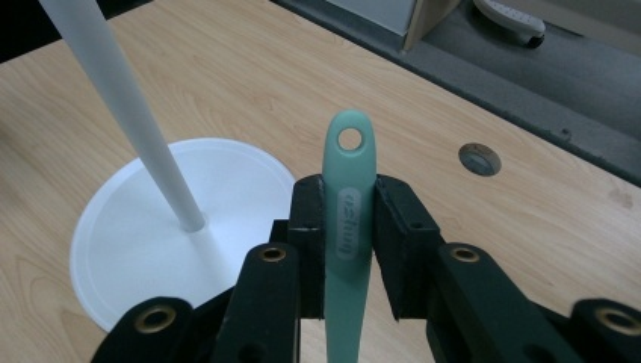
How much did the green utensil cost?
Can't tell from the photo
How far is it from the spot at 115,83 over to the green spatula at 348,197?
Around 13.4 cm, point to point.
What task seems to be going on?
Gripping and holding a green utensil
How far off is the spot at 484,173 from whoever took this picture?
Roughly 37.0 cm from the viewpoint.
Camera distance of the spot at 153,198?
Roughly 31.3 cm from the viewpoint.
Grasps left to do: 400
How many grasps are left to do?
There are 400 grasps left to do.
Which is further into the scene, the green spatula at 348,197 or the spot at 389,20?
I'd go with the spot at 389,20.
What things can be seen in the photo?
A green handled utensil, black gripper, wooden table, white round base with a pole
